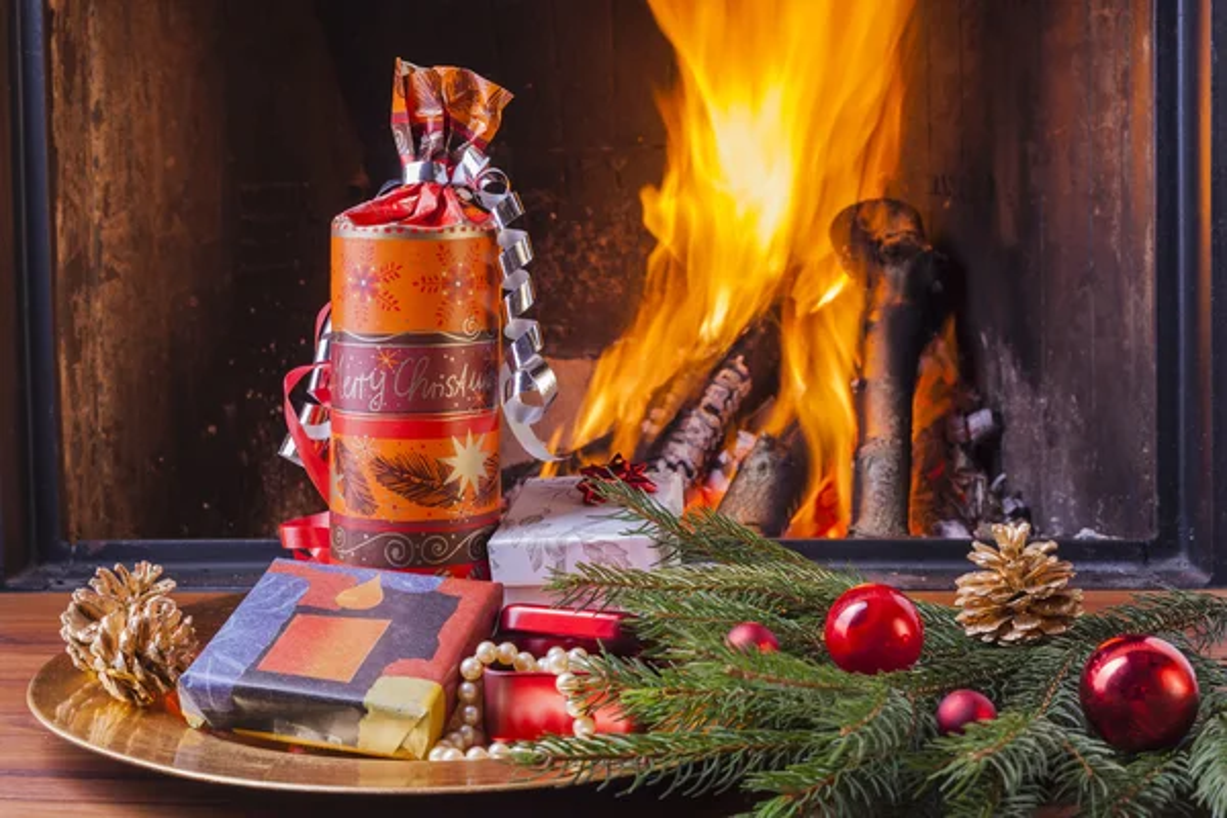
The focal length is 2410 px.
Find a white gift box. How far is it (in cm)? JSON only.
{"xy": [569, 534], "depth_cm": 122.8}
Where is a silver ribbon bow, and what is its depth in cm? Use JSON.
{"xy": [520, 297], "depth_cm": 127.0}
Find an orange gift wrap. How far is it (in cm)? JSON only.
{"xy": [422, 346], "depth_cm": 121.8}
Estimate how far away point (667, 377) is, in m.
1.651
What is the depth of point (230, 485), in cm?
166.7
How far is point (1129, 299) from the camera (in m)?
1.568
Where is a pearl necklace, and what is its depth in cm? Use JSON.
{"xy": [473, 698], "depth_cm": 109.6}
